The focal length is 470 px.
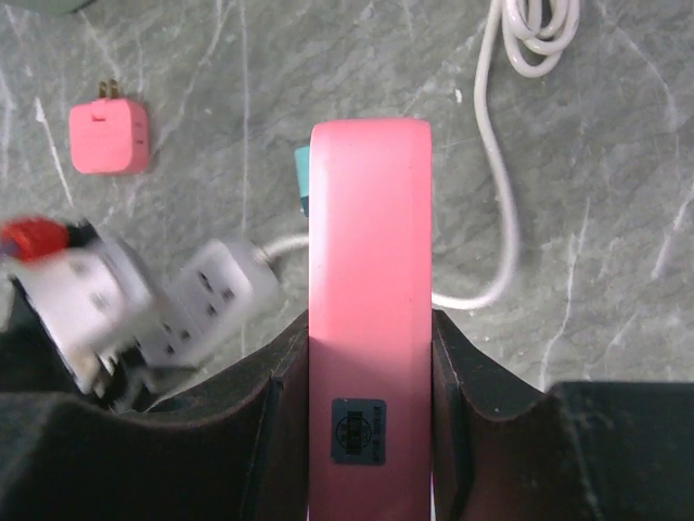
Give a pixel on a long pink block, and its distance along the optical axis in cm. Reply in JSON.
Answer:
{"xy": [370, 240], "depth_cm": 11.5}

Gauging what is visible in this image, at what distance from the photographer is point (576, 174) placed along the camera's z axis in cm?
26.0

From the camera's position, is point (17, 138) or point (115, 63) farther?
point (17, 138)

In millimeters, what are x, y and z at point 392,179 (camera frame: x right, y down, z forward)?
(11, -20, 116)

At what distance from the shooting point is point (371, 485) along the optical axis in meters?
0.11

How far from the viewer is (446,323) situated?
12.4 cm

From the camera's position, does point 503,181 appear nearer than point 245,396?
No

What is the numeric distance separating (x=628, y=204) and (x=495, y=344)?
0.373ft

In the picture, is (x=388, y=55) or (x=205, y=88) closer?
(x=388, y=55)

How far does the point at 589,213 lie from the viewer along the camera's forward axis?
25.9cm

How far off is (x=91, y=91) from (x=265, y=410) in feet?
1.37

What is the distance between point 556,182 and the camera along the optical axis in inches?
10.43

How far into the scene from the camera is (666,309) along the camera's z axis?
0.808 feet

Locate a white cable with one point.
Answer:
(509, 213)

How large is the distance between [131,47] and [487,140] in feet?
0.96

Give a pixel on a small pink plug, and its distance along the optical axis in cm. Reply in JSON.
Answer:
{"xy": [107, 137], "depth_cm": 38.3}

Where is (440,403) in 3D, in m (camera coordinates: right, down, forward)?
(0.019, 0.029, 0.095)

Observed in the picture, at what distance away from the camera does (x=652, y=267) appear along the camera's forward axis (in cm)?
24.8

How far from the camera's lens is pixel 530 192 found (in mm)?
272

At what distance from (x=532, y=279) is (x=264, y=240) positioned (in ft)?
0.63
